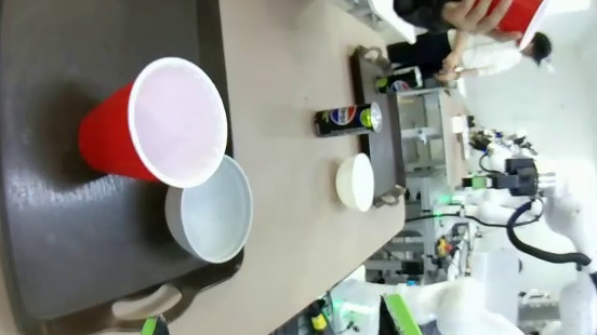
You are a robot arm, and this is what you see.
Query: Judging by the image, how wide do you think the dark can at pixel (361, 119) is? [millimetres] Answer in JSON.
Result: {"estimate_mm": 47}
